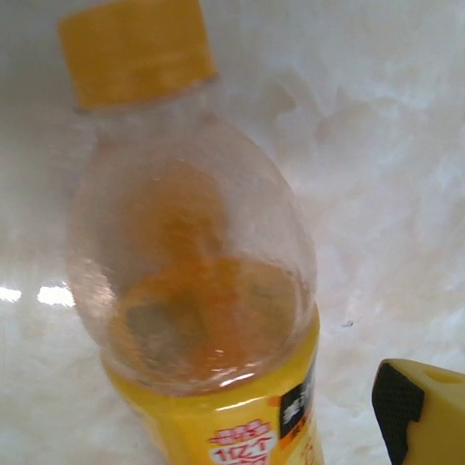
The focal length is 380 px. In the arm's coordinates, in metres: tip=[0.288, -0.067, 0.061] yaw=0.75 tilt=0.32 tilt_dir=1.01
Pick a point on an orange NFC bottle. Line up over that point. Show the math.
Orange NFC bottle: at (178, 164)
Spot straight below the gripper: (184, 374)
Error right in the picture ~ 0.013 m
Error up in the picture ~ 0.042 m
Picture right, in the arm's axes = (cos(yaw), sin(yaw)) = (cos(0.75), sin(0.75)) = (0.732, 0.682)
Picture up, in the arm's axes = (-sin(yaw), cos(yaw)) = (-0.682, 0.732)
Move = error right * picture right + error up * picture up = 0.013 * (0.732, 0.682) + 0.042 * (-0.682, 0.732) = (-0.019, 0.040) m
Target = tip + move = (0.288, -0.067) + (-0.019, 0.040) = (0.269, -0.027) m
Length of the move = sqrt((-0.019)**2 + 0.040**2) = 0.044 m
Already lined up (within 0.02 m)? 0.044 >= 0.02, so no
